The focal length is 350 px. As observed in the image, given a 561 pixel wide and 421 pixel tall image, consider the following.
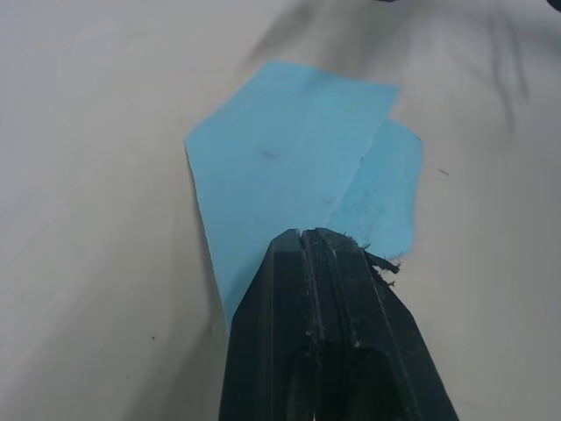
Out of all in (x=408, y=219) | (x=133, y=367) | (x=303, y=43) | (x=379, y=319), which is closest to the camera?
(x=379, y=319)

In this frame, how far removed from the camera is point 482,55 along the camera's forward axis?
0.747ft

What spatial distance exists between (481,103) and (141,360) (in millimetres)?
212

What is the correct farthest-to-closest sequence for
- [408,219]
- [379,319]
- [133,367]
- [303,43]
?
[303,43] > [408,219] > [133,367] > [379,319]

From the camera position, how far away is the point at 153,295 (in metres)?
0.104

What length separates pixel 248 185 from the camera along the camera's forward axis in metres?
0.125

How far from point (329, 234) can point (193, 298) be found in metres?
0.049

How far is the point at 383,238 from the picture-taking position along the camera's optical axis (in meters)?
0.120

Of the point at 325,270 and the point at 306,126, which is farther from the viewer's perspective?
the point at 306,126

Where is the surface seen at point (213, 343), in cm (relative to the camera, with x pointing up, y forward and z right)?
(-3.8, 9.8, -1.9)

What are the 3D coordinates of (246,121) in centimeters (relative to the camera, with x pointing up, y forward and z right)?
(3.7, 14.6, -1.4)

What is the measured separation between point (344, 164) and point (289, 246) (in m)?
0.066

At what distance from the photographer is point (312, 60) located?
0.188 meters

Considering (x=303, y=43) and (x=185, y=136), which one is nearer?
(x=185, y=136)

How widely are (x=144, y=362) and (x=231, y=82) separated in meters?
0.127

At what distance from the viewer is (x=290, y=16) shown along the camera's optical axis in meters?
0.212

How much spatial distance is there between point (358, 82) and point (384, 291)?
0.466ft

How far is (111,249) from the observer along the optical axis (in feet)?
0.363

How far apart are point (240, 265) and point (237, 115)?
0.234 feet

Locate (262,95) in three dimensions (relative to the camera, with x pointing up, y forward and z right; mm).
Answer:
(53, 159, -8)

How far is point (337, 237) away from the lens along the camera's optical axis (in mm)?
80

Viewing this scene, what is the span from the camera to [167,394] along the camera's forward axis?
90 mm
